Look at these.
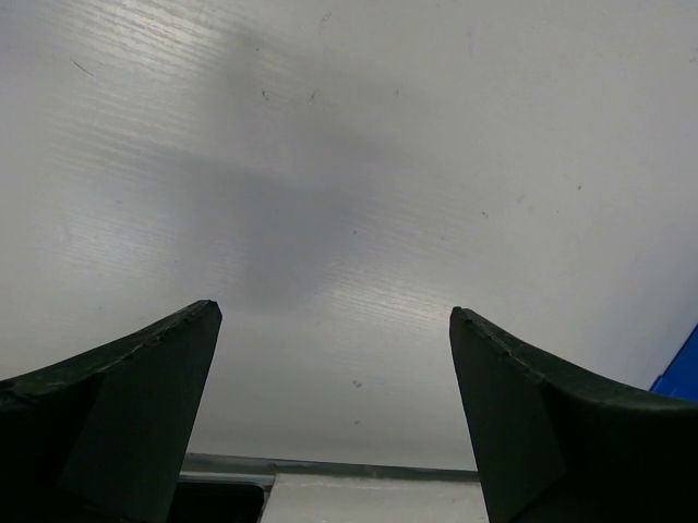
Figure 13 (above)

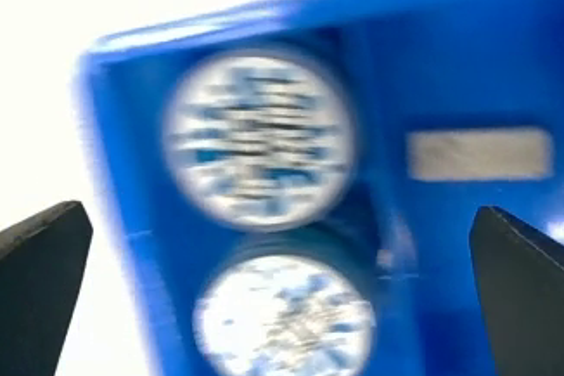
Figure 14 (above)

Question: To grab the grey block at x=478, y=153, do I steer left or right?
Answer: Right

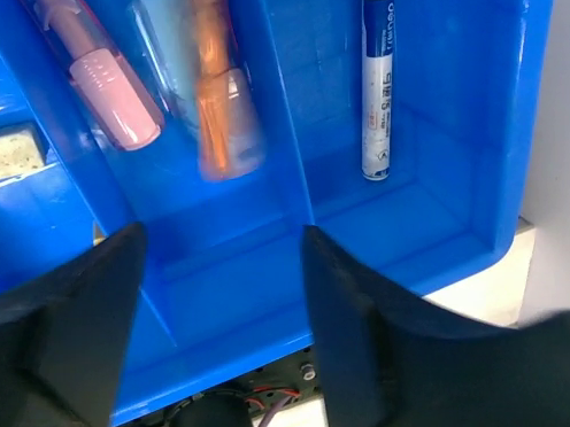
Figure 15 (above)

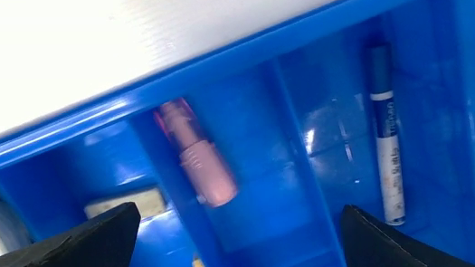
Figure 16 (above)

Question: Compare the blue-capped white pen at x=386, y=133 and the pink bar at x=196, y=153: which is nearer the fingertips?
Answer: The pink bar

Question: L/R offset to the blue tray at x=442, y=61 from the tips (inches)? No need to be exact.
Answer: Right by 4in

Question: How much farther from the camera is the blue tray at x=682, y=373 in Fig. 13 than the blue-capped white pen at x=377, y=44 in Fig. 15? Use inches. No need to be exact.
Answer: 8in

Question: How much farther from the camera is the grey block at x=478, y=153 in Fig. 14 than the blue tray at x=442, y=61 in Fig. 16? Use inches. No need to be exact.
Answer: 4in

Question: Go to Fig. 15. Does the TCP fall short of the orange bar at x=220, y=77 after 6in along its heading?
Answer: No

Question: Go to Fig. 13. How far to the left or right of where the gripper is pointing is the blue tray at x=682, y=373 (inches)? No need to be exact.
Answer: Right by 13in

